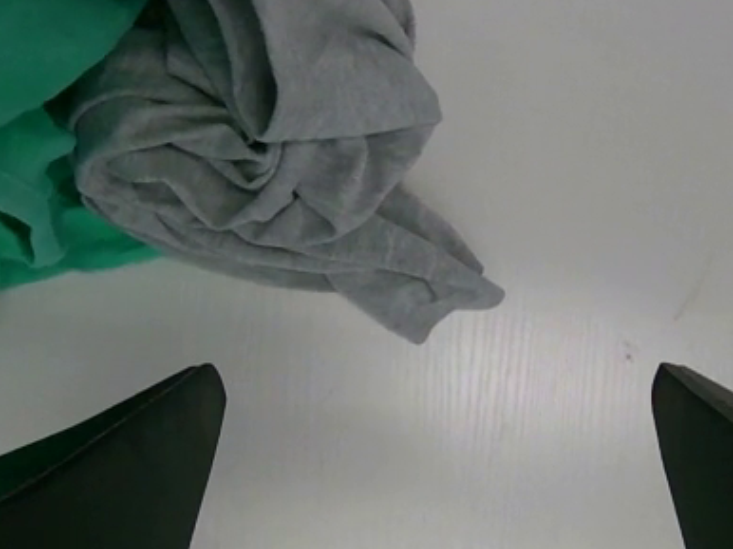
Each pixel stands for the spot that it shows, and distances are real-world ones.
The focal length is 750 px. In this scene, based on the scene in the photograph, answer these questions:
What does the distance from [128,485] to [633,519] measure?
32.9cm

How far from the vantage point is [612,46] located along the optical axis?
39.6 centimetres

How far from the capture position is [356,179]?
31.3 cm

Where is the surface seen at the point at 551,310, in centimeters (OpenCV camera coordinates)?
(9.7, 1.9, 38.1)

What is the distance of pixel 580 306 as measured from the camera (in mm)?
382

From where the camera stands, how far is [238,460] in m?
0.365

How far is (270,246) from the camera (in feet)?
1.083

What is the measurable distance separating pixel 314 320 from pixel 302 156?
100 mm

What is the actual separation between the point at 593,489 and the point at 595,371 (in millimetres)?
61

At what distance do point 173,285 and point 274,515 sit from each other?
4.78 inches

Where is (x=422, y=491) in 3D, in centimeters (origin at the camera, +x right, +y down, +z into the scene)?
(2.8, 10.8, 36.9)

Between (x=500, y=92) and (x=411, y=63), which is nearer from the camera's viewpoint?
(x=411, y=63)

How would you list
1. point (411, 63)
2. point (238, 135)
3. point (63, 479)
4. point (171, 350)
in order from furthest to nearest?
point (171, 350) → point (411, 63) → point (238, 135) → point (63, 479)

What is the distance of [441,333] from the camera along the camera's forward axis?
0.376m

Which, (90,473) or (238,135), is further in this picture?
(238,135)

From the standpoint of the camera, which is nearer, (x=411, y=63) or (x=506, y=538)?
(x=411, y=63)

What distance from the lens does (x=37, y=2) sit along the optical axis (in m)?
0.185

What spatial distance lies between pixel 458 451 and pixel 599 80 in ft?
0.690

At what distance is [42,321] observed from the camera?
366mm

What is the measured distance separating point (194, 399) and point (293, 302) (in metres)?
0.235

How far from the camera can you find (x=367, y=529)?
1.199 feet

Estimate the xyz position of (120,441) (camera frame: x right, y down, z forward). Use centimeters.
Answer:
(-3.5, 2.4, 10.9)

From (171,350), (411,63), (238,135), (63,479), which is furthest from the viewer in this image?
(171,350)
